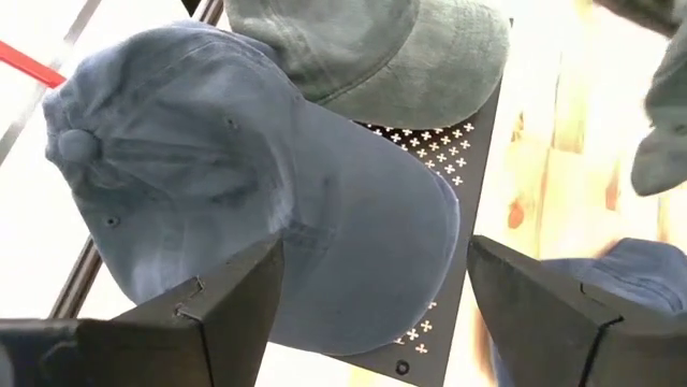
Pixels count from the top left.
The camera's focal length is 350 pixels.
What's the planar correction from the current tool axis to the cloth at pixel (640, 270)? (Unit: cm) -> Right by 28.7 cm, down by 13.3 cm
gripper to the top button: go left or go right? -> Left
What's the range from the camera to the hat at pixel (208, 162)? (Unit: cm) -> About 17.4 cm
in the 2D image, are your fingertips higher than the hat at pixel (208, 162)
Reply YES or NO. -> NO
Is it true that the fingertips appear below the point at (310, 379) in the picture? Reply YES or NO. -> NO
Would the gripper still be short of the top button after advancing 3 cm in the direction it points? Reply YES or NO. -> YES
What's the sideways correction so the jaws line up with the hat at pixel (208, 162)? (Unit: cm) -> Left by 7.9 cm
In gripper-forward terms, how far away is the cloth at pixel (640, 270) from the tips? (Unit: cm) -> About 20.5 cm
